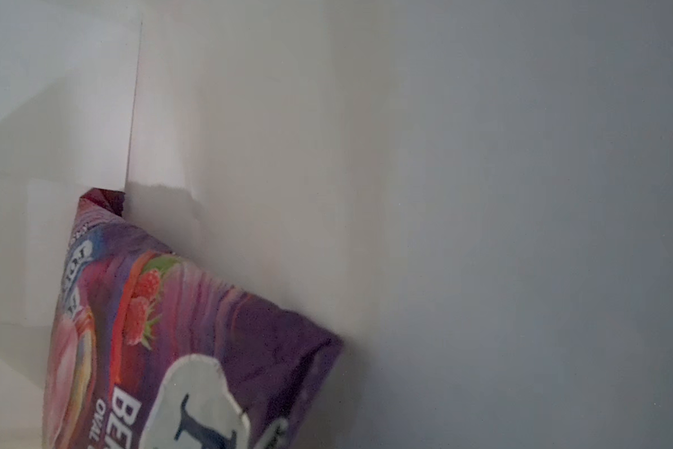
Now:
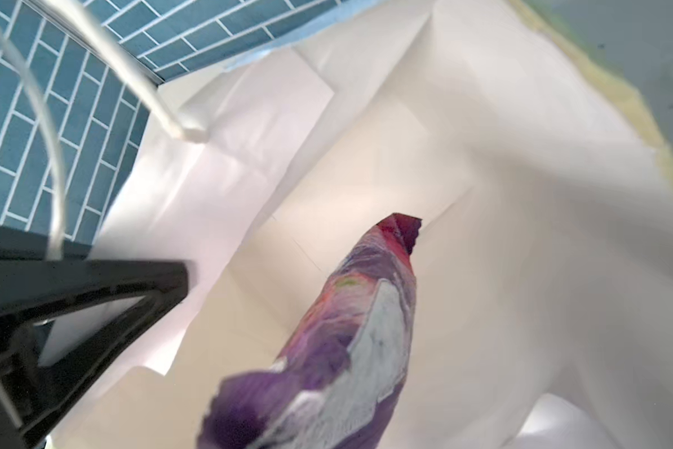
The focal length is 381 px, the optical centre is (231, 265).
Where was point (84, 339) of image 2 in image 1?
out of view
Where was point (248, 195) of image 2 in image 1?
moved
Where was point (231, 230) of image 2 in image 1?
moved
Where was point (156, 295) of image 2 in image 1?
moved
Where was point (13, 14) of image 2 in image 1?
out of view
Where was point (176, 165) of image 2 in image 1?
moved
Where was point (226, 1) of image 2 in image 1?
out of view
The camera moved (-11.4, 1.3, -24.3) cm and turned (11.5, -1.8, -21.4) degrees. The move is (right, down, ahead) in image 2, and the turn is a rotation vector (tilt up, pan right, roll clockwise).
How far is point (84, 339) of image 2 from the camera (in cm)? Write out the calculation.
In image 1: out of view, so can't triangulate
Depth by eye ≈ 13.8 cm
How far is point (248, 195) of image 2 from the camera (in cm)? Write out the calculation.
In image 1: it moved, so can't triangulate
Depth by eye ≈ 13.7 cm
